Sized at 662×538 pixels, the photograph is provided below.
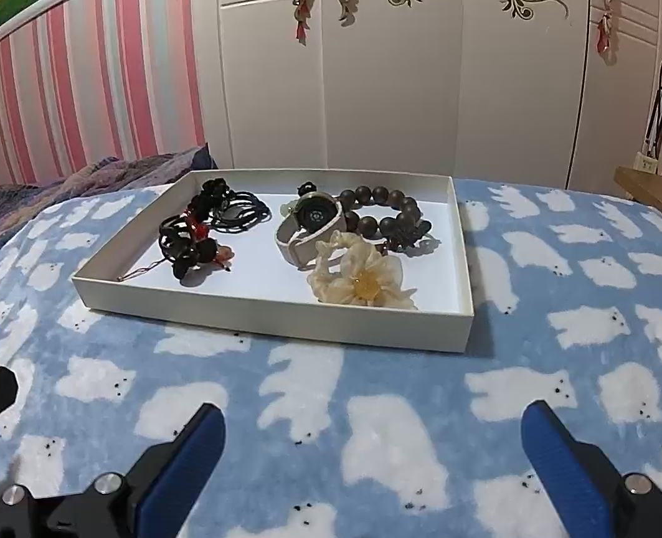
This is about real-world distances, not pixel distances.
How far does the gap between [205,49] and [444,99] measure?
748 millimetres

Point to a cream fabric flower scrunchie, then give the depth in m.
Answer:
(364, 278), 0.273 m

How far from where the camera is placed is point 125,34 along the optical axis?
146.5 cm

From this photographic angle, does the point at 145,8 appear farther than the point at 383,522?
Yes

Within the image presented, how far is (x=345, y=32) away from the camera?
3.109ft

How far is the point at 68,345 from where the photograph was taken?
0.870 ft

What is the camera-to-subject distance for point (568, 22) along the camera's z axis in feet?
2.648

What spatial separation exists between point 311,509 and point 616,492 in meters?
0.148

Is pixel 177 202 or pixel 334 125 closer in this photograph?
pixel 177 202

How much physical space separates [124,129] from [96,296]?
189.4cm

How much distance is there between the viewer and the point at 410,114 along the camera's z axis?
107.3 cm

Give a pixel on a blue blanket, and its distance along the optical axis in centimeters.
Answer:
[401,446], 18.9 centimeters

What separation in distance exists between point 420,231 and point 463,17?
93.3cm

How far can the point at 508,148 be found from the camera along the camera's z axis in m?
1.074

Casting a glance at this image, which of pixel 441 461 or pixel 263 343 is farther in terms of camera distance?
pixel 263 343

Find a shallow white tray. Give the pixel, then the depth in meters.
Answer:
[271,325], 0.258 meters

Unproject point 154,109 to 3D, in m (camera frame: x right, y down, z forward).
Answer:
(-0.913, -0.814, 1.693)

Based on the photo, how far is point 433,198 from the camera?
42.6 cm

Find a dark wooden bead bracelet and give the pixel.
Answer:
(389,213)

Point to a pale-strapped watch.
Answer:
(308, 225)

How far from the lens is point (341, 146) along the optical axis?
1.152 metres

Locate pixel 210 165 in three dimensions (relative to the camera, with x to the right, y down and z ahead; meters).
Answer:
(-0.396, -0.340, 1.183)
